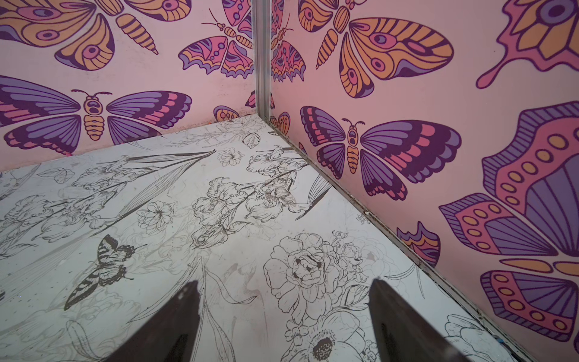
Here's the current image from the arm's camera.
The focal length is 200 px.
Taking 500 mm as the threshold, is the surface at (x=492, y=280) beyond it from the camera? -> no
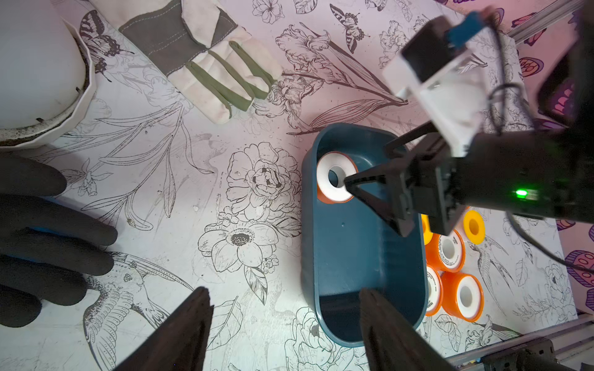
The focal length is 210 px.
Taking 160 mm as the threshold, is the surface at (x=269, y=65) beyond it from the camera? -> yes
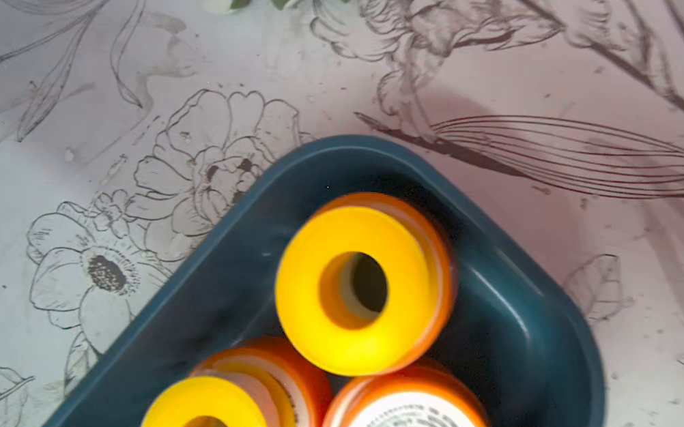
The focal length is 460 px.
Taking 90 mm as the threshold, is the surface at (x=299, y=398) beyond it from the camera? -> yes
